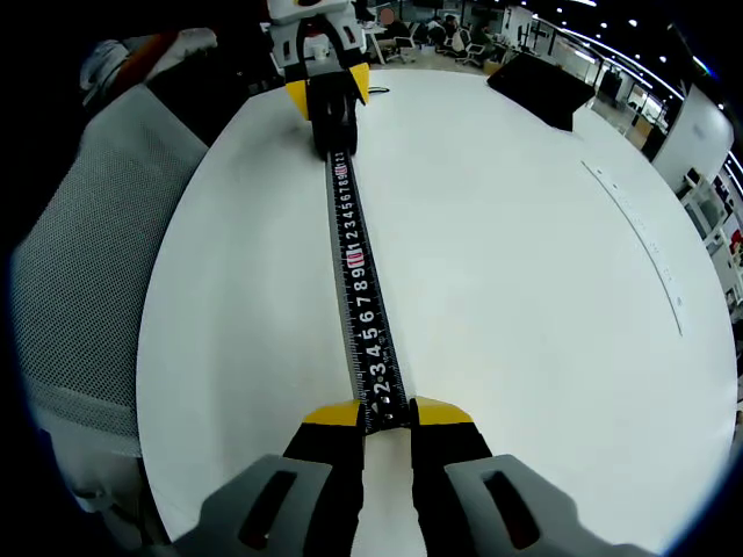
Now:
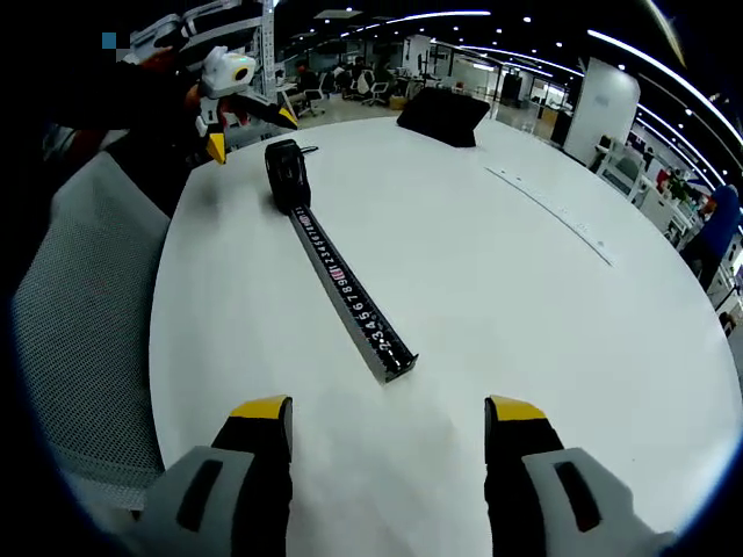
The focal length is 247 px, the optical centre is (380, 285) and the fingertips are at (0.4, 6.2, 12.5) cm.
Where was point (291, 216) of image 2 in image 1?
[327, 163]
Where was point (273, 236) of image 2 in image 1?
[300, 184]
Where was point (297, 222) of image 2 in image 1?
[330, 171]
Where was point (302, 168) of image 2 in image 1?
[349, 106]
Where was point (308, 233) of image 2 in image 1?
[337, 189]
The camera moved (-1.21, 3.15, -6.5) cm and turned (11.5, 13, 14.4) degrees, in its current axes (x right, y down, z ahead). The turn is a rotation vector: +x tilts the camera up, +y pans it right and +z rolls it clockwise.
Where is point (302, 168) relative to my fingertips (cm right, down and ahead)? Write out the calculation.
In image 1: (349, 106)
Lens distortion: large, but it has little effect on this depth
Without the rotation = (349, 106) rotated by (-11.5, -13, -14.4) degrees = (260, 182)
Parallax in x = 260 - 302 = -42 px
Pixels from centre = 260 - 380 = -120 px
Depth = (focal length * move right - pixels from centre * move ahead) / parallax = (247 * (-1.21) - (-120) * (-6.5)) / (-42) = (-298.87 - 780) / (-42) = -1078.87 / (-42) = 25.7 cm
Right of the camera ~ -9.2 cm
Down from the camera ~ -13.7 cm
Offset = (right, down, depth) - fingertips = (-9.2, -13.7, 25.7) - (0.4, 6.2, 12.5) = (-9.6, -19.9, 13.2) cm
Between the fingers? no
